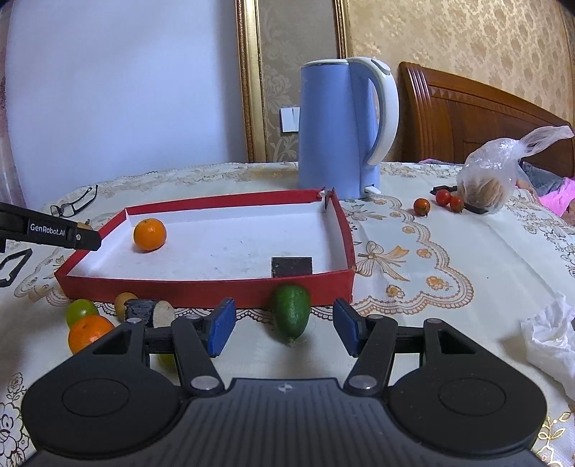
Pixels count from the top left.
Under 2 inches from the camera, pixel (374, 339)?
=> No
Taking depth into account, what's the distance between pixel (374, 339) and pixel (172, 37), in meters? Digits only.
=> 1.171
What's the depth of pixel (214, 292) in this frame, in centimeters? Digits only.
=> 21.1
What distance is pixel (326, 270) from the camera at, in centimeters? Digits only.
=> 26.3
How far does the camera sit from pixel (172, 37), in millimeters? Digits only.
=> 763
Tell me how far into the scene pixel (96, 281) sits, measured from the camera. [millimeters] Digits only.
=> 212
